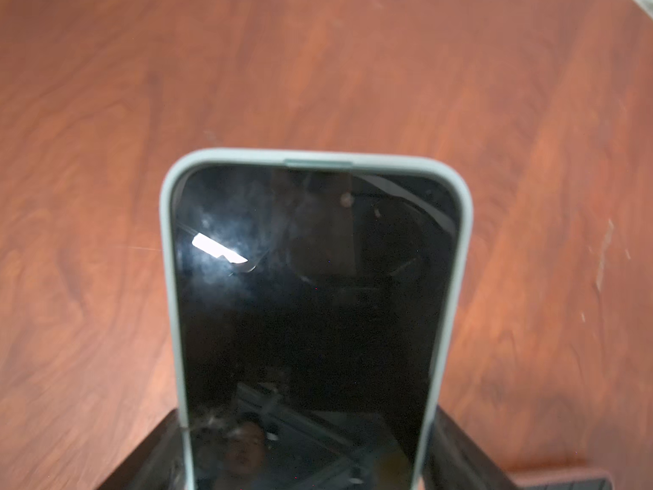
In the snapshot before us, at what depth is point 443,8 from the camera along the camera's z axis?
20.7 centimetres

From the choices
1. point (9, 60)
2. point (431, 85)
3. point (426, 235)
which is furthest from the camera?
point (431, 85)

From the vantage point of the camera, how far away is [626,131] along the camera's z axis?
25.3cm

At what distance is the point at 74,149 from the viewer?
0.494ft

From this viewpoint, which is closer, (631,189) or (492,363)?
(492,363)

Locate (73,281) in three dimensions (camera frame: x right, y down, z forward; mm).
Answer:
(-143, 19, 152)

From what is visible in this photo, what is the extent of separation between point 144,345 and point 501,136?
0.906 ft

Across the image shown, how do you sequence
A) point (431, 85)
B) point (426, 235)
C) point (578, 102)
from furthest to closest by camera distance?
point (578, 102) > point (431, 85) > point (426, 235)

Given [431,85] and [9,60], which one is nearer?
[9,60]

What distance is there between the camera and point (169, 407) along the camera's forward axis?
0.166m

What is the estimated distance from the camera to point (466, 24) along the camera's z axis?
8.34 inches

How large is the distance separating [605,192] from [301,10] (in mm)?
268

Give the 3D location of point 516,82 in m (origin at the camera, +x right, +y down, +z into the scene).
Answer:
(0.140, -0.113, 0.224)

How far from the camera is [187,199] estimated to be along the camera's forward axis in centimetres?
6.5

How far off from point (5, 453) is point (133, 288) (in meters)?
0.108

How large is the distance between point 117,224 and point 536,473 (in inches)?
13.67

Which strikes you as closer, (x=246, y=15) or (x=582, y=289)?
(x=246, y=15)

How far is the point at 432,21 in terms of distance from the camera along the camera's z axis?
0.205 m

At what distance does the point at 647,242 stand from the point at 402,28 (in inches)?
10.41

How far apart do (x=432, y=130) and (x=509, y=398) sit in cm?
19.7

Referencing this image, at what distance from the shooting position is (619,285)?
25.4cm

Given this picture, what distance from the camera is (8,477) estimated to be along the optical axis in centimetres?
14.6

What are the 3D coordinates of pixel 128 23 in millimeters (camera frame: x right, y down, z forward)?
(-113, -118, 156)
